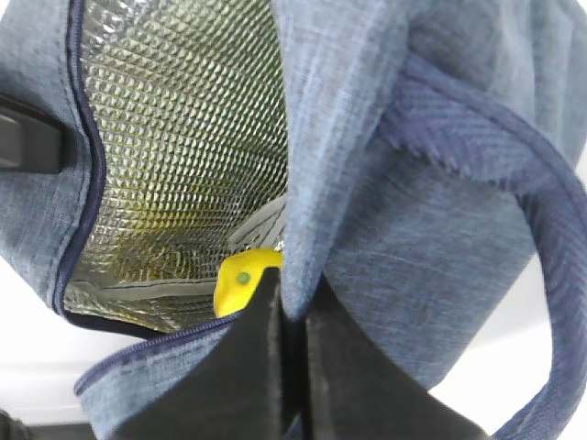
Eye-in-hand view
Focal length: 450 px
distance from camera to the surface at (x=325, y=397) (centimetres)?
6.5 centimetres

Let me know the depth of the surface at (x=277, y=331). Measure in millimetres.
86 millimetres

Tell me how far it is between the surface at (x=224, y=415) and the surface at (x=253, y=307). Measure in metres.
0.035 metres

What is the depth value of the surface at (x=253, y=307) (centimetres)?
9.4 centimetres

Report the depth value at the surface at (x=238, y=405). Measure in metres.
0.062 metres

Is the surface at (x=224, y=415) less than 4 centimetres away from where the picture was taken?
No

